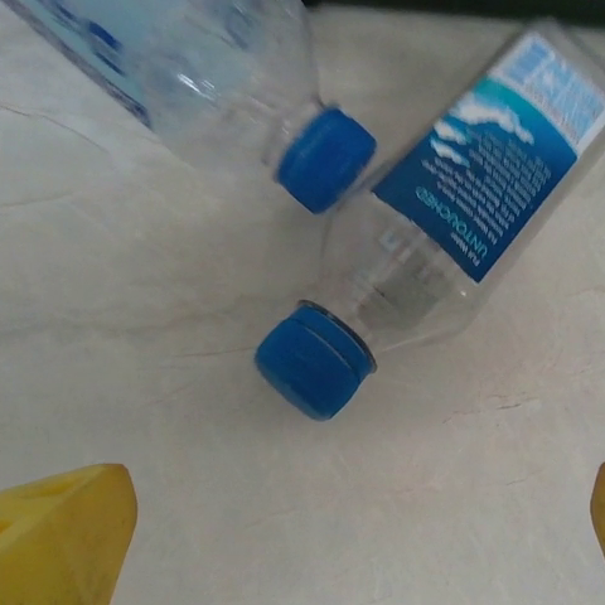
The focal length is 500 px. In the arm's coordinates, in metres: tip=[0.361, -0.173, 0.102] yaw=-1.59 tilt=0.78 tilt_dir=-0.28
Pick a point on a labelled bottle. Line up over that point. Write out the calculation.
Labelled bottle: at (456, 247)
Where the gripper would land: (303, 475)
Error right in the image ≈ 0.033 m
Error up in the image ≈ 0.061 m
Image right, in the arm's axes = (cos(yaw), sin(yaw)) = (cos(-1.59), sin(-1.59)) = (-0.019, -1.000)
Image up, in the arm's axes = (-sin(yaw), cos(yaw)) = (1.000, -0.019)
Move = error right × image right + error up × image up = 0.033 × (-0.019, -1.000) + 0.061 × (1.000, -0.019) = (0.060, -0.034) m
Target = tip + move = (0.361, -0.173) + (0.060, -0.034) = (0.421, -0.207) m
Distance to move = √(0.060² + (-0.034)²) = 0.069 m
Lined up before the move (within 0.02 m)? 0.069 ≥ 0.02, so no
